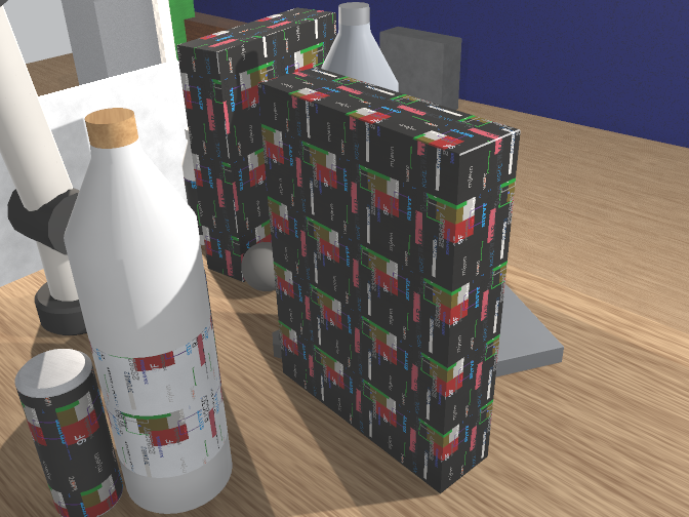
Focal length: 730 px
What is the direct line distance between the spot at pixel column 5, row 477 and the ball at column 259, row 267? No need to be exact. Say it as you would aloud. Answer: three hundred twenty-seven millimetres
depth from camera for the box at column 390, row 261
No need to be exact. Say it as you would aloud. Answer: five hundred twenty-eight millimetres
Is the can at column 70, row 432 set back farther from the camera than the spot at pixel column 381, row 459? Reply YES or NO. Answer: NO
